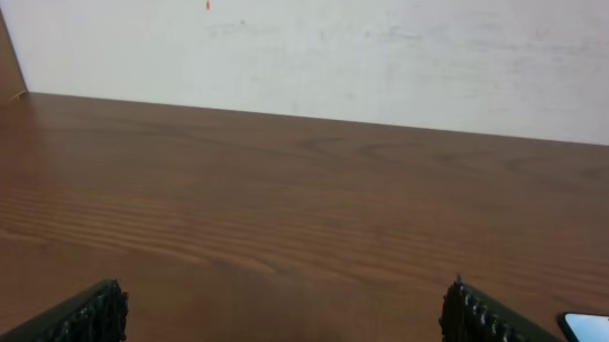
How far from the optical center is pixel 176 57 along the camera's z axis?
0.580 metres

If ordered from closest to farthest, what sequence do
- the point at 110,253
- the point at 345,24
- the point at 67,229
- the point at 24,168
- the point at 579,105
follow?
the point at 110,253
the point at 67,229
the point at 24,168
the point at 345,24
the point at 579,105

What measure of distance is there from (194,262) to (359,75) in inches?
15.31

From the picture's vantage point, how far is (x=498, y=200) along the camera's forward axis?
444 millimetres

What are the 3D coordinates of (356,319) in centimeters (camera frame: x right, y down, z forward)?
(4.0, 11.5, 28.5)

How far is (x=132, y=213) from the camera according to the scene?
0.371 meters

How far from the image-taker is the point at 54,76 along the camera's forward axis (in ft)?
2.010

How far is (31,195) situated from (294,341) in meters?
0.329

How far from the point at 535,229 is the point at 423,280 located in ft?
0.544

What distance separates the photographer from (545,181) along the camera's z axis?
0.493 metres

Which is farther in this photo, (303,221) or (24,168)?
(24,168)

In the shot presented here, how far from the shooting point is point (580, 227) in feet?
1.348

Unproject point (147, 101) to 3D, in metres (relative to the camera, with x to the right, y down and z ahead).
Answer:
(-0.274, -0.122, 0.623)

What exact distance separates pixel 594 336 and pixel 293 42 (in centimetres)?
48.3

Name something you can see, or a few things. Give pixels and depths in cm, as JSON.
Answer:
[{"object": "white wall", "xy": [376, 37], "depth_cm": 54.4}]

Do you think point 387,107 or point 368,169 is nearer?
point 368,169

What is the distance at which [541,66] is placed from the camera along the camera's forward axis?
55.0 centimetres

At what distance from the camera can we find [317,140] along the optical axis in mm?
546
